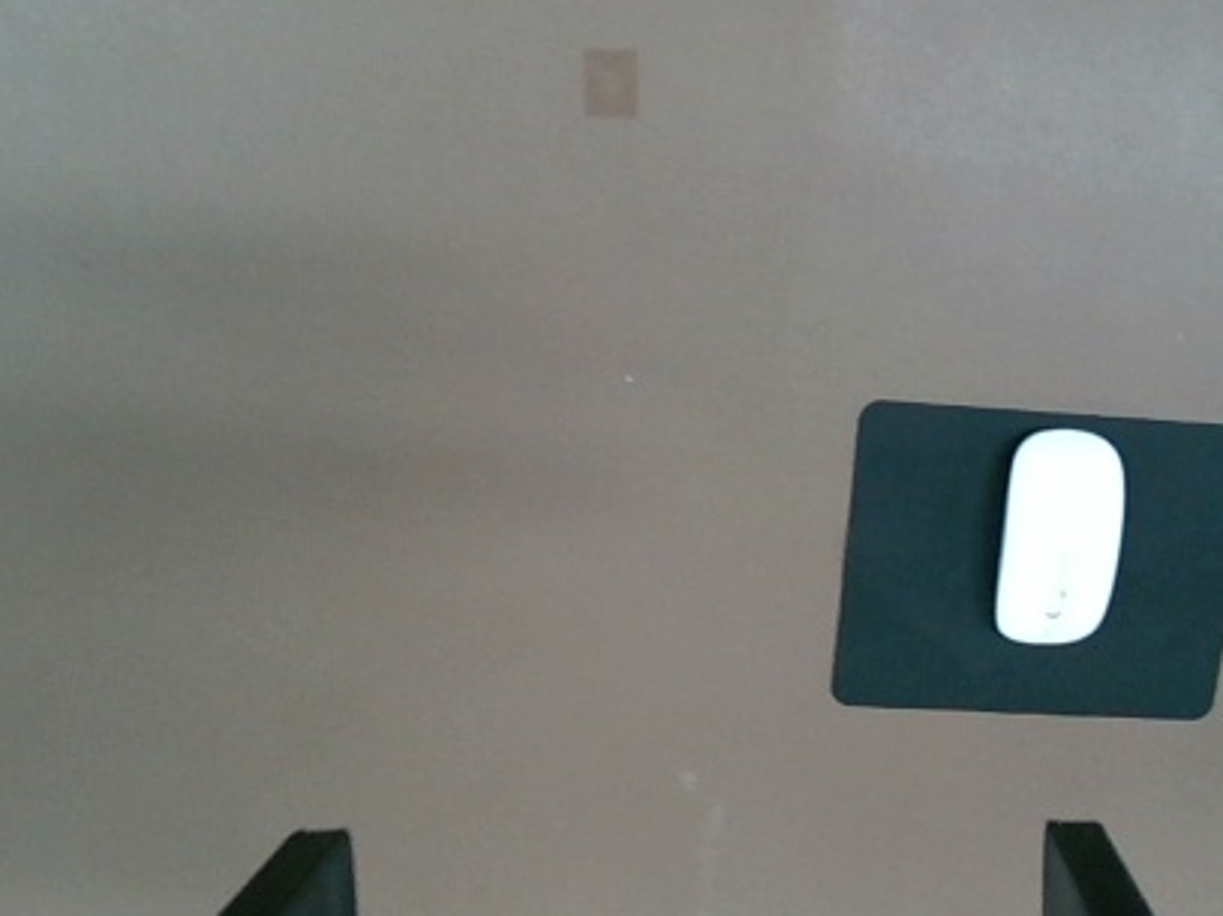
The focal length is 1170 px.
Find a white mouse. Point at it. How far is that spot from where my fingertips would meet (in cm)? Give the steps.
Where the fingertips would meet: at (705, 846), depth ~ 16.4 cm
White mouse: at (1065, 470), depth ~ 57.9 cm
Forward = object depth - fingertip depth = 57.9 - 16.4 = 41.5 cm
Right of the fingertips ~ 15.3 cm
Down from the fingertips ~ -3.1 cm
Straight-line distance = sqrt(forward**2 + right**2 + down**2) = sqrt(41.5**2 + 15.3**2 + (-3.1)**2) = 44.3 cm
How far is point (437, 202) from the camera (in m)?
0.534
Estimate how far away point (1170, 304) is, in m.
0.574
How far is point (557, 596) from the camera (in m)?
0.584
